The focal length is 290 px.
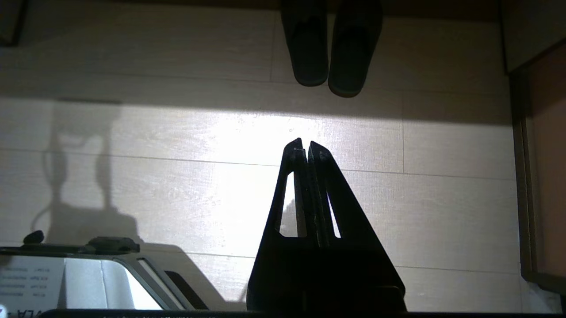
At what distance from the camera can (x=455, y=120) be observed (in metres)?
0.65

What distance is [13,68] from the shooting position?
0.67 meters

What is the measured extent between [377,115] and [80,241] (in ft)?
2.30

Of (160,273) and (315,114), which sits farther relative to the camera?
(315,114)

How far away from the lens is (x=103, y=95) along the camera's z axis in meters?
0.65

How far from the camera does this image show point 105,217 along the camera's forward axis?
60.3 cm

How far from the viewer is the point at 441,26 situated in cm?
69.0

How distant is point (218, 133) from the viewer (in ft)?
2.09

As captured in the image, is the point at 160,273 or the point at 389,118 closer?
the point at 160,273

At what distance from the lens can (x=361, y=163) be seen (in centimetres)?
62.7

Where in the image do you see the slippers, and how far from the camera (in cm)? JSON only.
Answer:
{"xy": [349, 59], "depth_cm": 64.2}

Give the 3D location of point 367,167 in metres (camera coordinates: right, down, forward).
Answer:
(0.183, 0.017, 0.626)

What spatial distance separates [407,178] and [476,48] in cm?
37.1

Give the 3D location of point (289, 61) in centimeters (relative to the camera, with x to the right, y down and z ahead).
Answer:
(1.4, -23.1, 67.3)

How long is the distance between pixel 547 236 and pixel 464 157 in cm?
21.8

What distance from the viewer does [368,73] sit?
0.67 m

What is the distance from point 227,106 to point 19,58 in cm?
51.2

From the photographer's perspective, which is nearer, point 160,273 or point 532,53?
point 160,273
